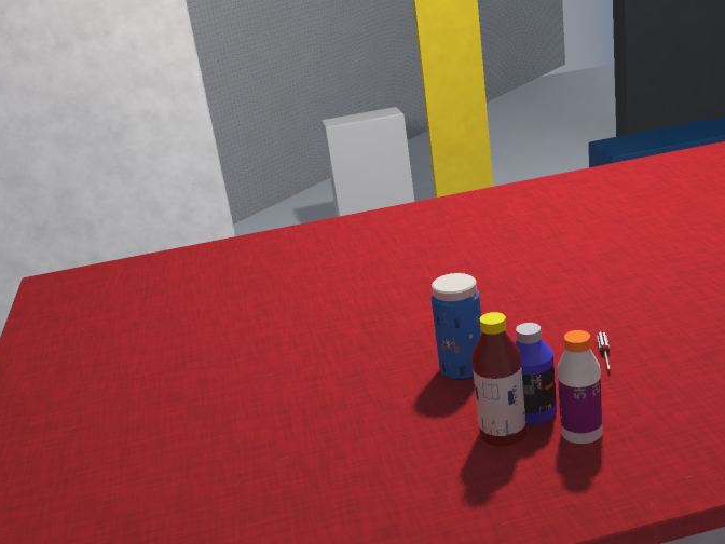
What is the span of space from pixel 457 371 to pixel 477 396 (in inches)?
5.82

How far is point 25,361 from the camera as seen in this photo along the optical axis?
152.3cm

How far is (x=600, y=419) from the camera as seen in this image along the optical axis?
110.7 cm

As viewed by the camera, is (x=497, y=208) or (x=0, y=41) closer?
(x=497, y=208)

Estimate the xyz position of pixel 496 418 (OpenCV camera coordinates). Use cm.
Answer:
(16.1, 17.5, 111.2)

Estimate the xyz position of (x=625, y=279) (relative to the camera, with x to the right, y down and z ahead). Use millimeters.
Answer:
(423, 11, 1489)

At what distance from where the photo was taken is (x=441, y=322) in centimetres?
124.7

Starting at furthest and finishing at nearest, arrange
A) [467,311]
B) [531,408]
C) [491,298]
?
[491,298] → [467,311] → [531,408]

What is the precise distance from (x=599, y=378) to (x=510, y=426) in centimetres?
12.1

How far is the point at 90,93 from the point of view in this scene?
2.64 metres

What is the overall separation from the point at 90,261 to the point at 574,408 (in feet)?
6.68

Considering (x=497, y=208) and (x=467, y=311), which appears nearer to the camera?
(x=467, y=311)

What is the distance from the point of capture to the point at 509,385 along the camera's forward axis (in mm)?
1095

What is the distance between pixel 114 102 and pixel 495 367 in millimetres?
1883

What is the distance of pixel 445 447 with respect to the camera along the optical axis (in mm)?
1143

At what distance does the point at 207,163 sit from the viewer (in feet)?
9.09

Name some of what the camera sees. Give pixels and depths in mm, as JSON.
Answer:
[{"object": "bottle", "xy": [536, 374], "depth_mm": 1132}, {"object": "jar", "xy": [456, 323], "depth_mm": 1237}]

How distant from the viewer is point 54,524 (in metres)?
1.12
